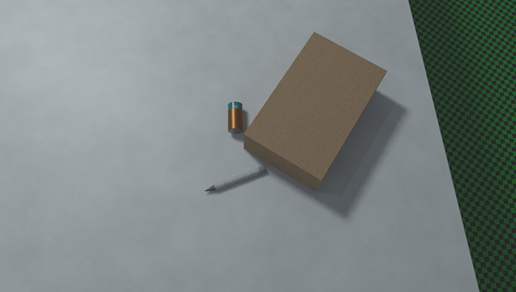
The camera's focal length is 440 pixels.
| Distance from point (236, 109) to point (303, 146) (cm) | 14.3 |
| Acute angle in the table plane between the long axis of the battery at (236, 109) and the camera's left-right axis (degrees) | 88 |
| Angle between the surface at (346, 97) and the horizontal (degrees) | 0 |
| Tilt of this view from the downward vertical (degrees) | 20 |
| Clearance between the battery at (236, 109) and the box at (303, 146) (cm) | 1.7 |
